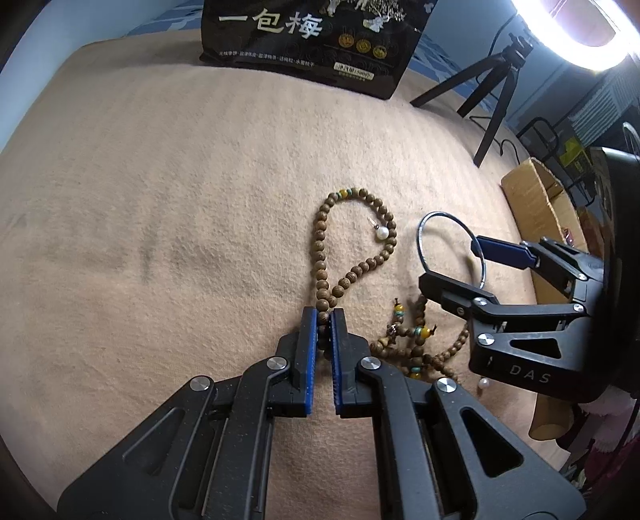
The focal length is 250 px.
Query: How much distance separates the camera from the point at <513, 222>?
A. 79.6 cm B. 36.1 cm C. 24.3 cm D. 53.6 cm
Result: C.
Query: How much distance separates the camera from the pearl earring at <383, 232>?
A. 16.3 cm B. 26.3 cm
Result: A.
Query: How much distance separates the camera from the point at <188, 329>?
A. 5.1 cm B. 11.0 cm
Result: B.
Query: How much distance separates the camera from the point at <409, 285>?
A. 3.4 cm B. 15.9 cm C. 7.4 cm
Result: B.
